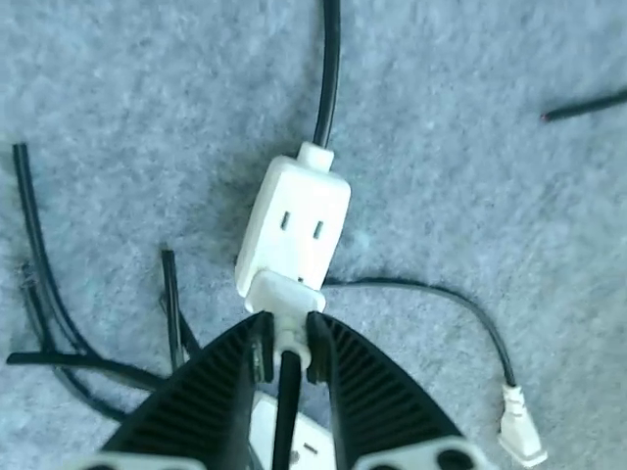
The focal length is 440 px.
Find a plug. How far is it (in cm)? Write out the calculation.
Position in the image: (519, 438)
Endpoints: (500, 433), (532, 420)
Apparent size = sqrt((532 - 500)**2 + (433 - 420)**2) = 35 px
Real size ~ 1.7 cm
Depth = focal length * real size / apparent size = 440 * 1.7 / 35 = 21.4 cm
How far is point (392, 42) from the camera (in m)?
0.153
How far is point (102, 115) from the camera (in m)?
0.141
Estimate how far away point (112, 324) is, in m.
0.165
